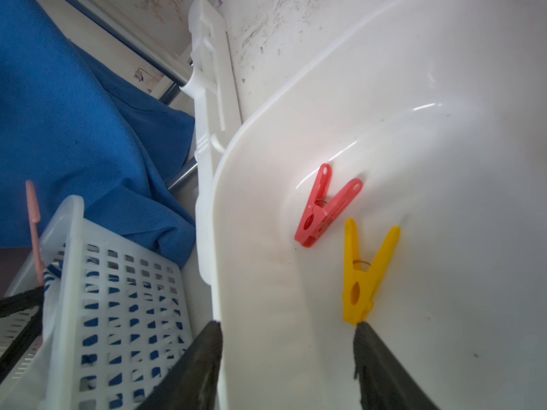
Suppose a fan blew on the shallow translucent white plastic tub near column 455, row 103 from the side that faces away from the centre of the picture. Which way would it get pushed, right or left?
Answer:
left
In pixel coordinates with the origin at the top-left and y increasing downward, which has the larger y value: the red clothespin near column 320, row 212 or the small yellow plastic clothespin near column 361, row 282?
Answer:
the small yellow plastic clothespin
If pixels are streamed from the bottom row upward, does the red clothespin near column 320, row 212 arrive before the small yellow plastic clothespin near column 361, row 282?
Answer:
no
